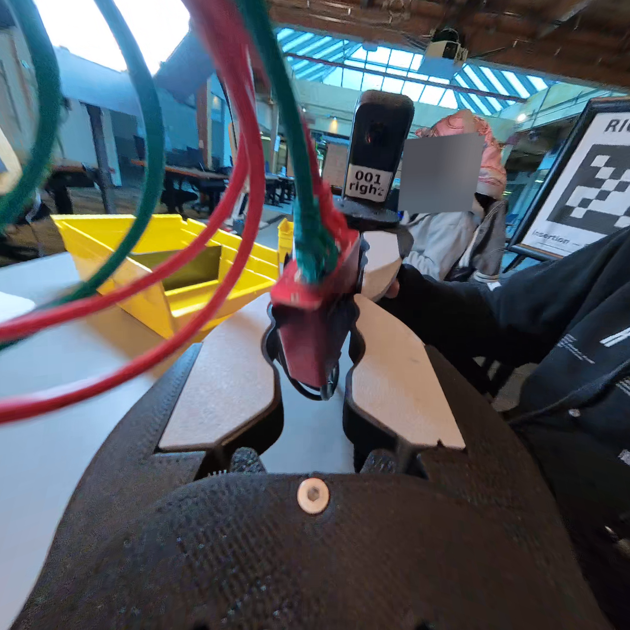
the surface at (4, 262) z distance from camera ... 1.8 m
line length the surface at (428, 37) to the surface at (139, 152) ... 4.2 m
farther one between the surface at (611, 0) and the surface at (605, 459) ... The surface at (611, 0)
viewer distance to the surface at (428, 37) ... 3.7 m
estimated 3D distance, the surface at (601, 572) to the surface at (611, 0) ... 5.7 m
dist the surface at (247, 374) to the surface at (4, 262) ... 2.7 m
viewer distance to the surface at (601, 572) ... 0.2 m
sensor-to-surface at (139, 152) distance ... 3.0 m
